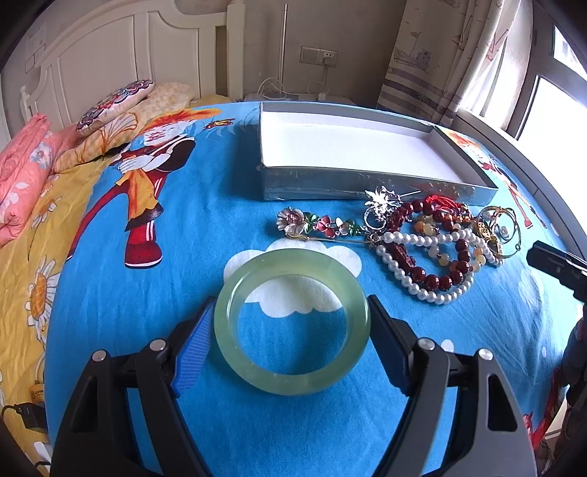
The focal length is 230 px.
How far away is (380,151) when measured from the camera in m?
0.252

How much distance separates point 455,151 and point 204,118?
391mm

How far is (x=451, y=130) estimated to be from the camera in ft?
1.388

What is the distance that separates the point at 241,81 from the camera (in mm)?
816

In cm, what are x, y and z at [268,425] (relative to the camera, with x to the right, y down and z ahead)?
(-1.2, 9.1, 8.4)

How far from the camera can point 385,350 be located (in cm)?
8.4

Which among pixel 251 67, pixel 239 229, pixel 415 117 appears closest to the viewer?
pixel 239 229

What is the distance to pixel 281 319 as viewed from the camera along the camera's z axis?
12.2cm

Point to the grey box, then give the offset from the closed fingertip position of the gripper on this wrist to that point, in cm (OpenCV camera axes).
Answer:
[367,182], offset (6.0, -8.2, 3.9)

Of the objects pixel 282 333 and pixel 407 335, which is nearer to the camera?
pixel 407 335

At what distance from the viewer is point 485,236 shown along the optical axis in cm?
17.0

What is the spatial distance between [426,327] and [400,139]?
0.279 metres

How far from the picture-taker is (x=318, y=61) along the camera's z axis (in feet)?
2.646

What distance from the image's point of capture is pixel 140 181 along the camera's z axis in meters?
0.190

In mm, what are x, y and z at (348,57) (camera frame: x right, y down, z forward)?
(269, -878, 794)

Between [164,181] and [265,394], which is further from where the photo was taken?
[164,181]

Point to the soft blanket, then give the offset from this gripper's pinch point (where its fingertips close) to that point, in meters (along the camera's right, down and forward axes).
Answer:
(191, 257), offset (-0.068, -0.024, 0.011)

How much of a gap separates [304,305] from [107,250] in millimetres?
158

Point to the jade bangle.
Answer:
[292, 323]

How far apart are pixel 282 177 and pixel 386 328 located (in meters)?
0.122
